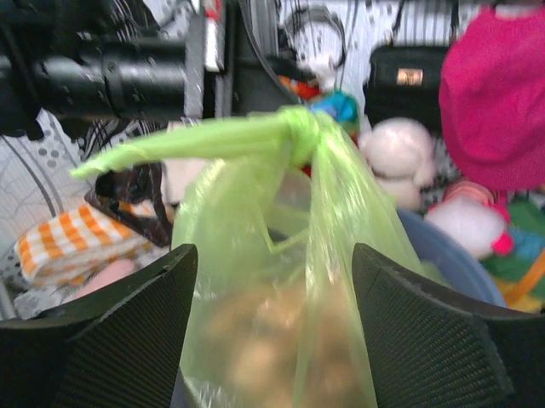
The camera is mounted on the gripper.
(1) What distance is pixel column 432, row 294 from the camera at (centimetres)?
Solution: about 8.5 centimetres
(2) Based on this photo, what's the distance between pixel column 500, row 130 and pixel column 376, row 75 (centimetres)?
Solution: about 24.1 centimetres
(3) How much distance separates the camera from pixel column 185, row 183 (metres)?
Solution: about 0.712 metres
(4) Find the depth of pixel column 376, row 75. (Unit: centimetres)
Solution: about 60.4 centimetres
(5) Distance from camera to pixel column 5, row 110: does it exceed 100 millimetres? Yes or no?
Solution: yes
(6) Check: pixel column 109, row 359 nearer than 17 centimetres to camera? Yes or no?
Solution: yes
